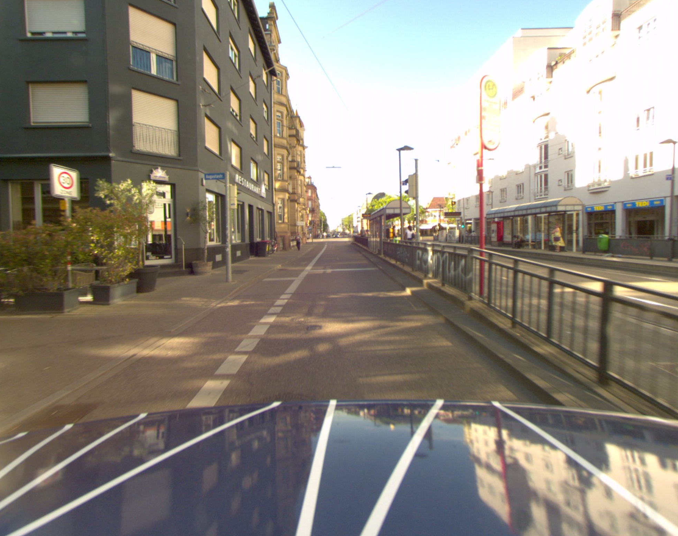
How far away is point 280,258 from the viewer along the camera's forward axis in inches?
829

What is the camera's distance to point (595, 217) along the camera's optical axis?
28267 mm

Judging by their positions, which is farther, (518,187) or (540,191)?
(518,187)

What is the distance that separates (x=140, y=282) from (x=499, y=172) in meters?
40.4

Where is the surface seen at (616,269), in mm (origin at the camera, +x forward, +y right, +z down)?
(12003, 10293, 38)

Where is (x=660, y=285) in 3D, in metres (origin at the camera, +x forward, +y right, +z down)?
(9.43, 9.31, 0.47)

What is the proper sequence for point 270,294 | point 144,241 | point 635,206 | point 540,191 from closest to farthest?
point 144,241, point 270,294, point 635,206, point 540,191

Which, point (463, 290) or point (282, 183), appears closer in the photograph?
point (463, 290)

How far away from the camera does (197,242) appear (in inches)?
467

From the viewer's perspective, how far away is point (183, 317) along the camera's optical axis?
6812mm

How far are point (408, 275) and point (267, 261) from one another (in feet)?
34.4

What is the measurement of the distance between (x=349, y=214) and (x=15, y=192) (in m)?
42.9

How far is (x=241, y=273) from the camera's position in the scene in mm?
13189

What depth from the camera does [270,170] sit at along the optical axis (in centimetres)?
2535

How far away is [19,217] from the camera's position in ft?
34.3

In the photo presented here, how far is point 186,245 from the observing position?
11.6 metres

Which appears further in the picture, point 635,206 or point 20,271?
point 635,206

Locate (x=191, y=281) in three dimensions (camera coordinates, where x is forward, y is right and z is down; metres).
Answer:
(10.95, -5.18, 0.44)

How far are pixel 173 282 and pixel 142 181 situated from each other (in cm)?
356

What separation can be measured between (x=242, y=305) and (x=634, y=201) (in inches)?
1048

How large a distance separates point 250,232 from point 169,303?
1268 centimetres

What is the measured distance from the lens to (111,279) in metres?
7.93

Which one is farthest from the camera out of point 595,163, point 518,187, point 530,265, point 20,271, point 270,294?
point 518,187
